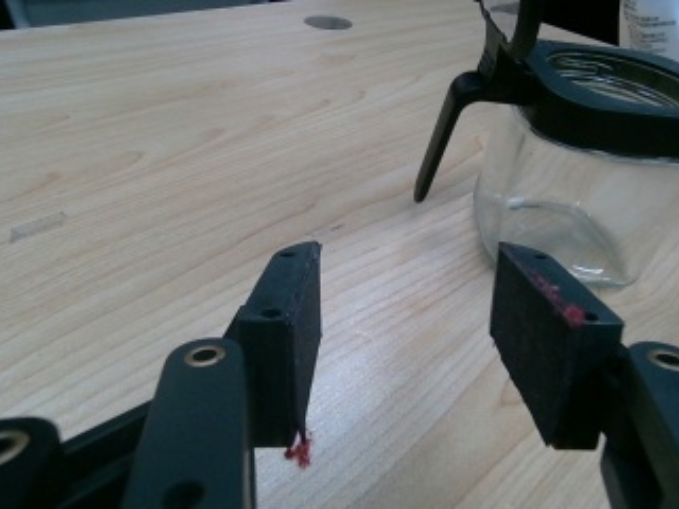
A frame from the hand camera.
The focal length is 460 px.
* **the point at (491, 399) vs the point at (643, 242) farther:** the point at (643, 242)
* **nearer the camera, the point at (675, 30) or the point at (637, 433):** the point at (637, 433)
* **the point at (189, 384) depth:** 2.5 inches
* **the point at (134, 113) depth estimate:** 11.6 inches
